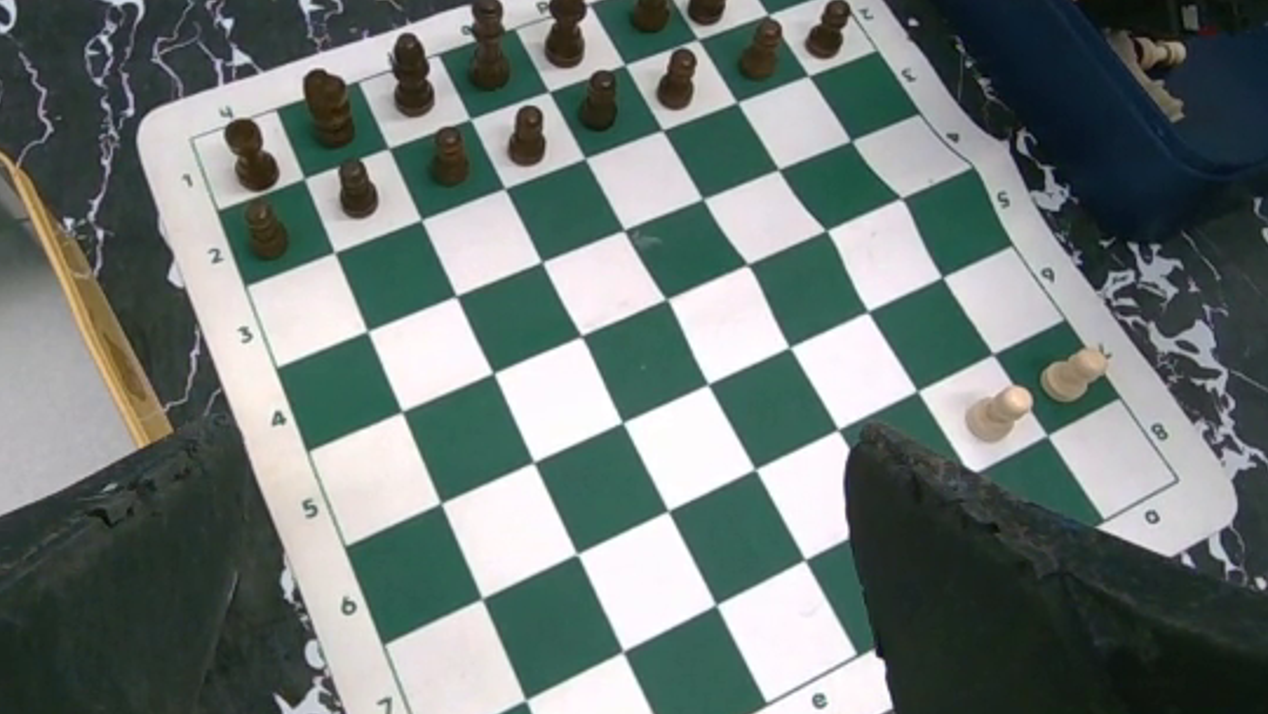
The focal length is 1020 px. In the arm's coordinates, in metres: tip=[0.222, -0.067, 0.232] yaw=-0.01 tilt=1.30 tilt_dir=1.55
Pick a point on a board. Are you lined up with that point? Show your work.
Board: pixel (560, 365)
Spot straight below the gripper: (509, 634)
Gap right in the image ≈ 0.016 m
Gap up in the image ≈ 0.099 m
Image right, in the arm's axes = (cos(yaw), sin(yaw)) = (cos(-0.01), sin(-0.01)) = (1.000, -0.010)
Image up, in the arm's axes = (-sin(yaw), cos(yaw)) = (0.010, 1.000)
Move = gap right × image right + gap up × image up = 0.016 × (1.000, -0.010) + 0.099 × (0.010, 1.000) = (0.017, 0.099) m
Target = tip + move = (0.222, -0.067) + (0.017, 0.099) = (0.239, 0.032) m
Distance to move = √(0.017² + 0.099²) = 0.100 m
Lined up (within 0.02 m)? 0.100 ≥ 0.02, so no
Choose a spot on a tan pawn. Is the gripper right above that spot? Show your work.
Tan pawn: pixel (996, 412)
Spot straight below the gripper: (509, 634)
Gap right in the image ≈ 0.178 m
Gap up in the image ≈ 0.079 m
Image right, in the arm's axes = (cos(yaw), sin(yaw)) = (cos(-0.01), sin(-0.01)) = (1.000, -0.010)
Image up, in the arm's axes = (-sin(yaw), cos(yaw)) = (0.010, 1.000)
Move = gap right × image right + gap up × image up = 0.178 × (1.000, -0.010) + 0.079 × (0.010, 1.000) = (0.179, 0.077) m
Target = tip + move = (0.222, -0.067) + (0.179, 0.077) = (0.401, 0.010) m
Distance to move = √(0.179² + 0.077²) = 0.195 m
Lined up (within 0.02 m)? 0.195 ≥ 0.02, so no
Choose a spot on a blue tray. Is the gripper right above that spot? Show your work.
Blue tray: pixel (1128, 146)
Spot straight below the gripper: (509, 634)
Gap right in the image ≈ 0.239 m
Gap up in the image ≈ 0.183 m
Image right, in the arm's axes = (cos(yaw), sin(yaw)) = (cos(-0.01), sin(-0.01)) = (1.000, -0.010)
Image up, in the arm's axes = (-sin(yaw), cos(yaw)) = (0.010, 1.000)
Move = gap right × image right + gap up × image up = 0.239 × (1.000, -0.010) + 0.183 × (0.010, 1.000) = (0.241, 0.181) m
Target = tip + move = (0.222, -0.067) + (0.241, 0.181) = (0.463, 0.114) m
Distance to move = √(0.241² + 0.181²) = 0.301 m
Lined up (within 0.02 m)? 0.301 ≥ 0.02, so no
